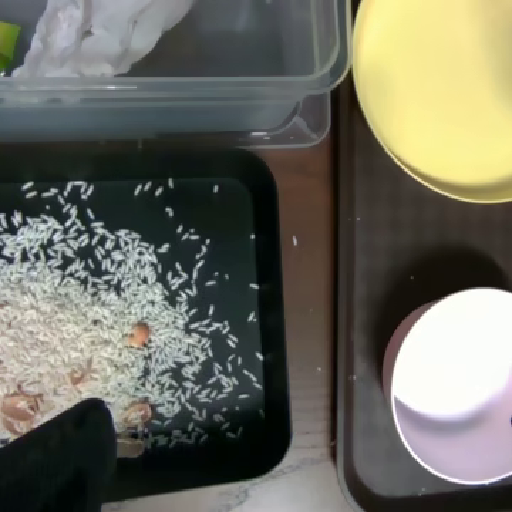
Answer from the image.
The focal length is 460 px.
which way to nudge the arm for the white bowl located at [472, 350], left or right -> Right.
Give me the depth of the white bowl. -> Approx. 32.4 cm.
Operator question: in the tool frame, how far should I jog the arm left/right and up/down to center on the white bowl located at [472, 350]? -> Right: 11.4 cm / down: 12.9 cm.
